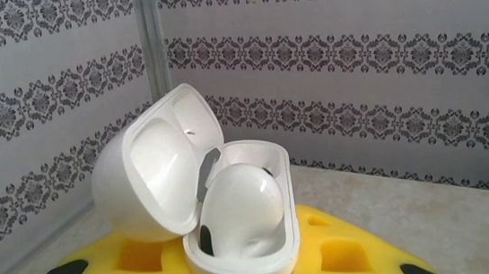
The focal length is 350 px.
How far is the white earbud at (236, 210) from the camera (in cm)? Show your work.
Real span: about 1.5 cm
Edge pixels: (203, 205), (282, 218)
Apparent span = sqrt((282 - 203)^2 + (218 - 205)^2) = 80 px
Distance = focal length * real span / apparent span = 350 * 1.5 / 80 = 6.6 cm
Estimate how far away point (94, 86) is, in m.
0.663
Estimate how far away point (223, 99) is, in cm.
78.1
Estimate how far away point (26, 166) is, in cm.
54.5
